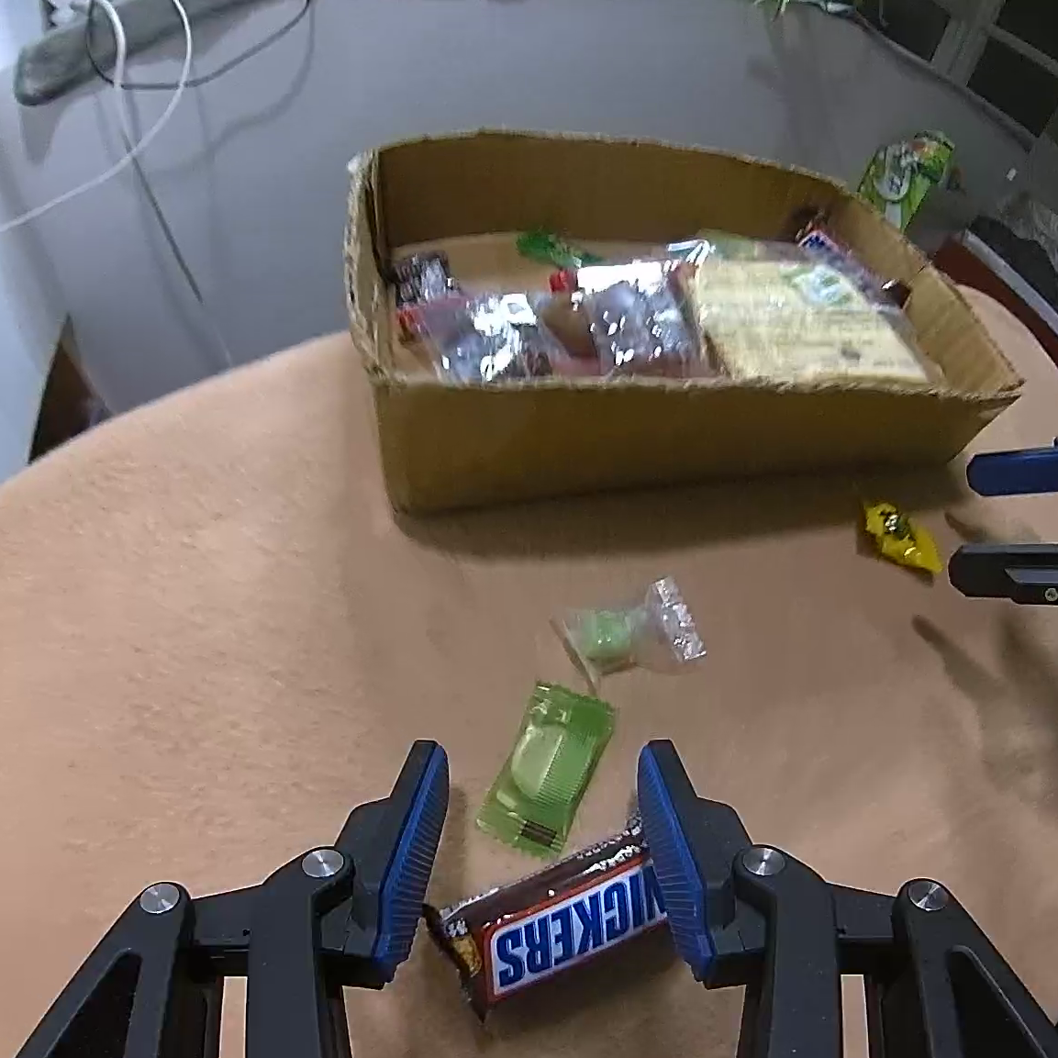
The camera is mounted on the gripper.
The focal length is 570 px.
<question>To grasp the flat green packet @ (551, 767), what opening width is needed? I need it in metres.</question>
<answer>approx. 0.022 metres</answer>
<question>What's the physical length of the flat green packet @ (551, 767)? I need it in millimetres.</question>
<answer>approx. 45 millimetres</answer>
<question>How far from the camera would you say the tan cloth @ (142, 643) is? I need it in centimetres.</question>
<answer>approx. 14.4 centimetres</answer>
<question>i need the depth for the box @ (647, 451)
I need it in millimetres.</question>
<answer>approx. 154 millimetres</answer>
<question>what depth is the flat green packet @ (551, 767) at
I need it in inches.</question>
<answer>approx. 5.7 inches</answer>
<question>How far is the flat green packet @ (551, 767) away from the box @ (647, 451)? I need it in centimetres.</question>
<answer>approx. 9.1 centimetres</answer>
